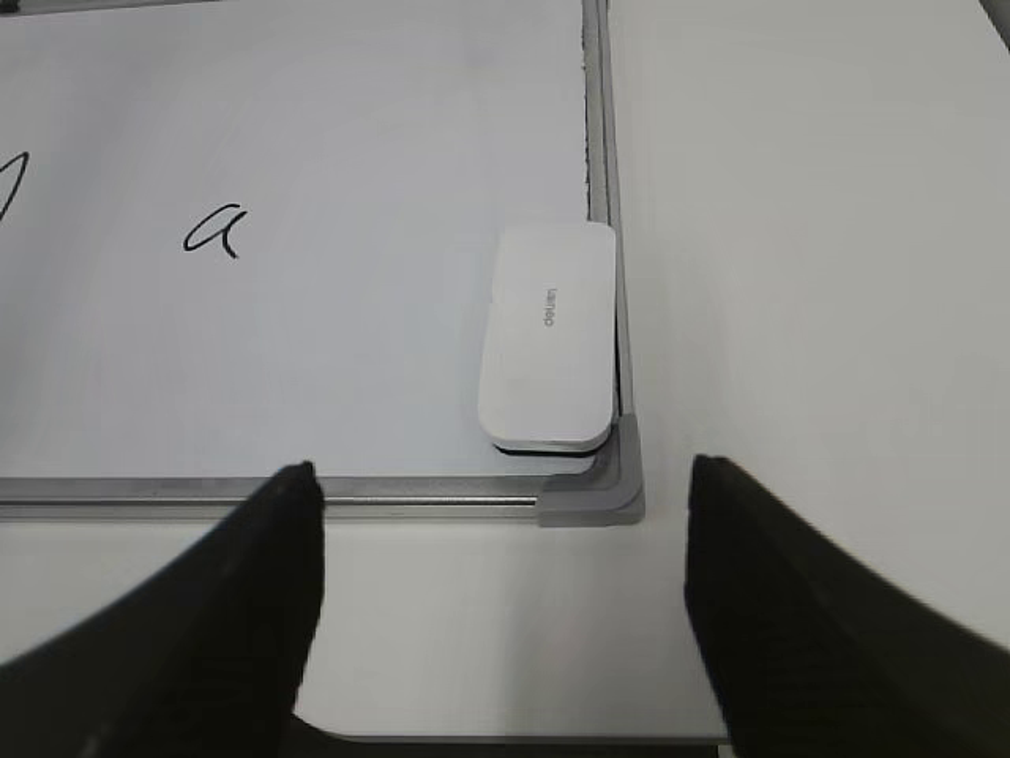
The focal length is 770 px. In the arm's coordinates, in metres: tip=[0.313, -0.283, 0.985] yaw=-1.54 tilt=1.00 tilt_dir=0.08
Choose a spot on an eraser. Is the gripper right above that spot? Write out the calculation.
Eraser: pixel (548, 335)
Where the gripper would land: (532, 717)
Offset right in the picture ≈ 0.014 m
Offset up in the picture ≈ 0.169 m
Picture right, in the arm's axes = (cos(yaw), sin(yaw)) = (cos(-1.54), sin(-1.54)) = (0.031, -1.000)
Picture up, in the arm's axes = (-sin(yaw), cos(yaw)) = (1.000, 0.031)
Move = offset right × picture right + offset up × picture up = 0.014 × (0.031, -1.000) + 0.169 × (1.000, 0.031) = (0.169, -0.009) m
Target = tip + move = (0.313, -0.283) + (0.169, -0.009) = (0.482, -0.292) m
Length of the move = √(0.169² + (-0.009)²) = 0.169 m
Lined up (within 0.02 m)? 0.169 ≥ 0.02, so no
